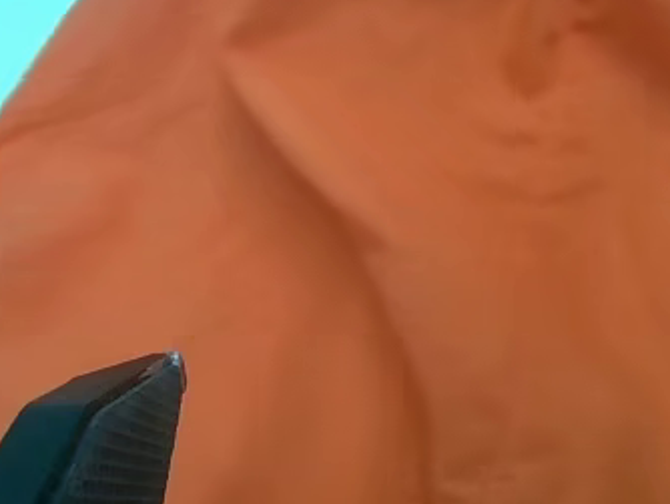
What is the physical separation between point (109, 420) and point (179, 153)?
141 mm

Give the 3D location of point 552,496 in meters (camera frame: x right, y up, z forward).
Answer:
(0.042, -0.047, 0.146)

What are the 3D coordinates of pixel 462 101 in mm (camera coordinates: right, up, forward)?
(33, 39, 205)

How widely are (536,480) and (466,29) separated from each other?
123mm

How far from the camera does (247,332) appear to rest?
0.179 m

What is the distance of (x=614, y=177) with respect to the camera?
0.191 m

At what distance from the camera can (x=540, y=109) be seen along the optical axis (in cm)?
20.2

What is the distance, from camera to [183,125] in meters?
0.217

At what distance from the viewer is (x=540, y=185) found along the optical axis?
0.631 feet

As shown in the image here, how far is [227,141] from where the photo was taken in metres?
0.208

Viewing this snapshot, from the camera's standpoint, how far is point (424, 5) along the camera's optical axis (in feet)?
0.712

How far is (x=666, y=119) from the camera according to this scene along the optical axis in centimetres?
19.9

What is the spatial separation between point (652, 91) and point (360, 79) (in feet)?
0.250

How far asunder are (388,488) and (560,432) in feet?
0.118

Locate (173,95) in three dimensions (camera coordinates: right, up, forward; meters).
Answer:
(-0.045, 0.044, 0.228)

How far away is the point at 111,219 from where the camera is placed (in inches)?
8.22
